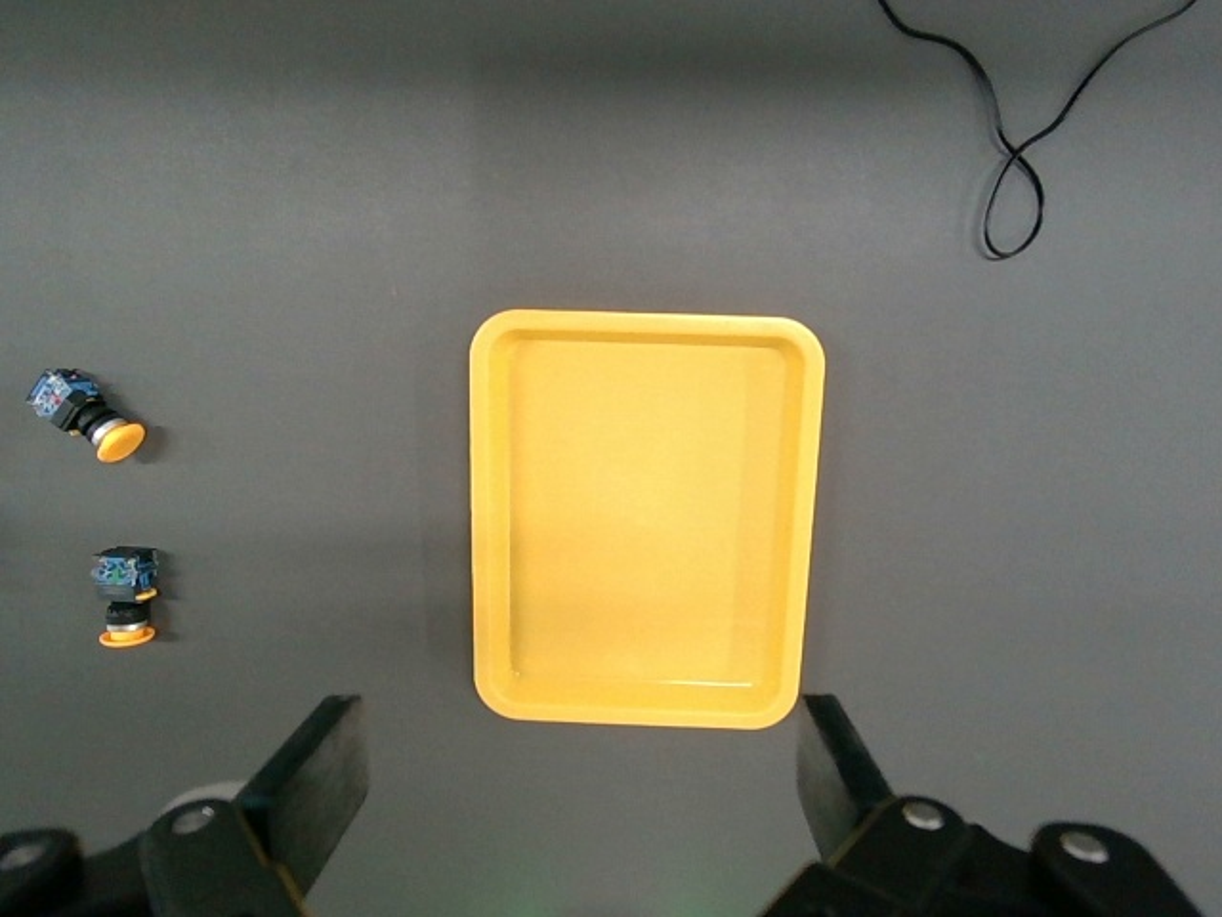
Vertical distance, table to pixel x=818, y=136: 0.00 meters
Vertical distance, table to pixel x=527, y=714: 0.03 meters
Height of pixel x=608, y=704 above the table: 0.02 meters
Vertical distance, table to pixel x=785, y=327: 0.03 meters
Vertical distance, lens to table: 0.58 meters
